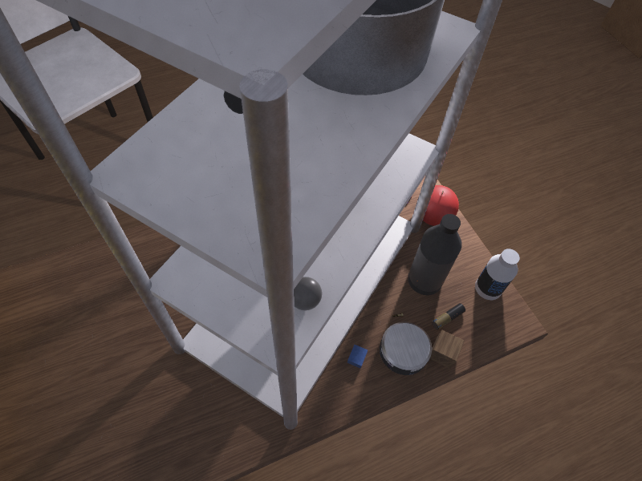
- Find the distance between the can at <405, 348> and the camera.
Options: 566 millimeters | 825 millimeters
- 825 millimeters
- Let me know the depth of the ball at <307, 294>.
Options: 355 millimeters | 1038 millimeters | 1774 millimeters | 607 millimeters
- 607 millimeters
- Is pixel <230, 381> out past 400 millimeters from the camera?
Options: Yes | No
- Yes
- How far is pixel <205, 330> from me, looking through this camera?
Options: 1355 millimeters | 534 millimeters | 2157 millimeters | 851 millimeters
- 851 millimeters
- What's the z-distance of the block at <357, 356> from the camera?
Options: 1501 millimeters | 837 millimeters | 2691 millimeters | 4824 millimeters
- 837 millimeters
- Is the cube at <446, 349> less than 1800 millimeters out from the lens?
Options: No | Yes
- Yes
